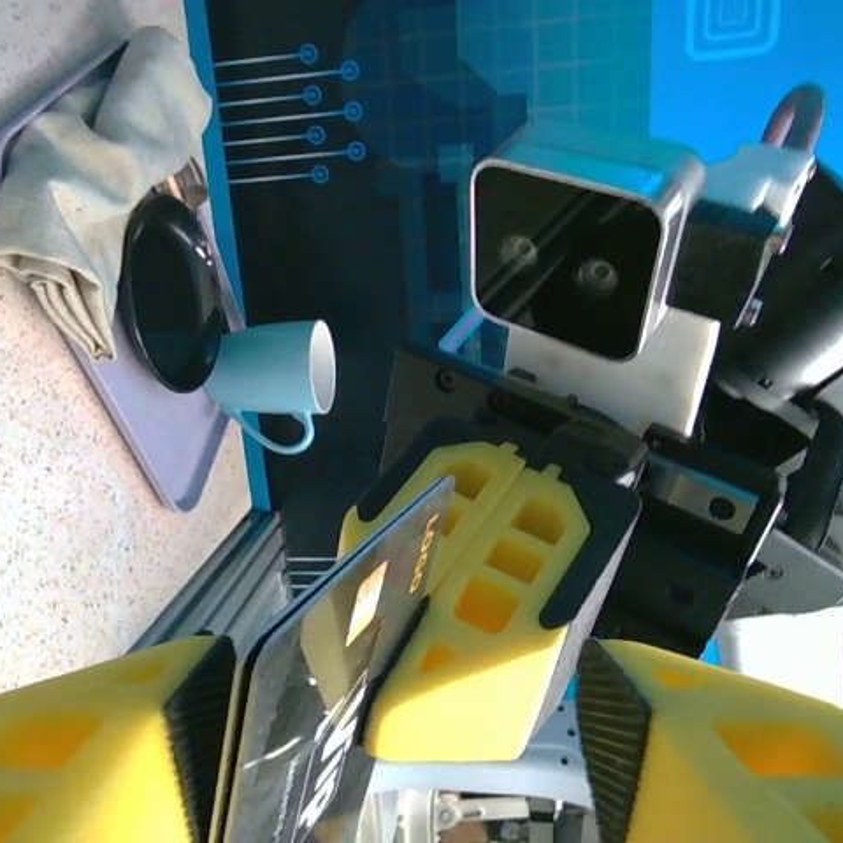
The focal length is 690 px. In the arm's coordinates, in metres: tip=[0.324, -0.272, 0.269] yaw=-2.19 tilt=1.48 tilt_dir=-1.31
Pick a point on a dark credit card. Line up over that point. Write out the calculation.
Dark credit card: pixel (311, 703)
Where the gripper would land: (344, 671)
Error right in the image ≈ -0.005 m
Error up in the image ≈ -0.003 m
Image right, in the arm's axes = (cos(yaw), sin(yaw)) = (cos(-2.19), sin(-2.19)) = (-0.580, -0.814)
Image up, in the arm's axes = (-sin(yaw), cos(yaw)) = (0.814, -0.580)
Move = error right × image right + error up × image up = -0.005 × (-0.580, -0.814) + (-0.003) × (0.814, -0.580) = (0.000, 0.006) m
Target = tip + move = (0.324, -0.272) + (0.000, 0.006) = (0.324, -0.266) m
Distance to move = √(0.000² + 0.006²) = 0.006 m
Lined up before moving (within 0.02 m)? 0.006 < 0.02, so yes
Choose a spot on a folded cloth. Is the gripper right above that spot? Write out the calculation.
Folded cloth: pixel (83, 192)
Where the gripper would land: (344, 671)
Error right in the image ≈ 0.164 m (as if seen from straight overhead; perspective puts the point's pixel left of the landing spot)
Error up in the image ≈ 0.258 m
Image right, in the arm's axes = (cos(yaw), sin(yaw)) = (cos(-2.19), sin(-2.19)) = (-0.580, -0.814)
Image up, in the arm's axes = (-sin(yaw), cos(yaw)) = (0.814, -0.580)
Move = error right × image right + error up × image up = 0.164 × (-0.580, -0.814) + 0.258 × (0.814, -0.580) = (0.115, -0.283) m
Target = tip + move = (0.324, -0.272) + (0.115, -0.283) = (0.439, -0.555) m
Distance to move = √(0.115² + (-0.283)²) = 0.305 m
Lined up (within 0.02 m)? 0.305 ≥ 0.02, so no
